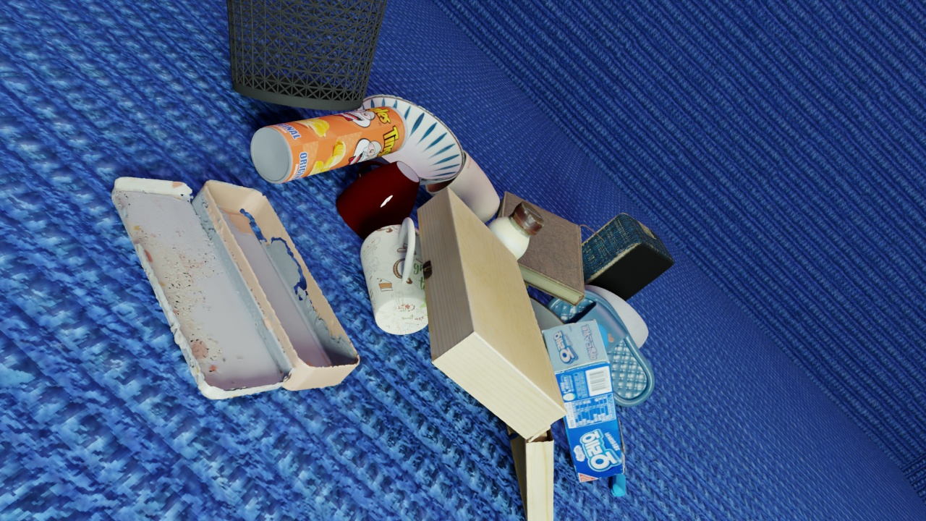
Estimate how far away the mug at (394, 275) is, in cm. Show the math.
Edge pixels: (386, 226), (402, 334)
Physical size across the line of sight: about 11.5 cm
Apparent size = sqrt((402 - 386)^2 + (334 - 226)^2) = 109 px
Focal length: about 660 px
Depth = focal length * physical size / apparent size = 660 * 11.5 / 109 = 69.6 cm
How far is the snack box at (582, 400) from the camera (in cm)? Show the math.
Edge pixels: (570, 323), (606, 477)
Physical size across the line of sight: about 16.6 cm
Apparent size = sqrt((606 - 570)^2 + (477 - 323)^2) = 158 px
Depth = focal length * physical size / apparent size = 660 * 16.6 / 158 = 69.3 cm
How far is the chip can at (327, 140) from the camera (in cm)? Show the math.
Edge pixels: (251, 158), (405, 129)
Physical size across the line of sight: about 19.0 cm
Apparent size = sqrt((405 - 251)^2 + (158 - 129)^2) = 157 px
Depth = focal length * physical size / apparent size = 660 * 19.0 / 157 = 79.9 cm
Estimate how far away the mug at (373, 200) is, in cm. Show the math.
Edge pixels: (347, 224), (415, 173)
Physical size across the line of sight: about 10.7 cm
Apparent size = sqrt((415 - 347)^2 + (224 - 173)^2) = 85 px
Depth = focal length * physical size / apparent size = 660 * 10.7 / 85 = 83.1 cm
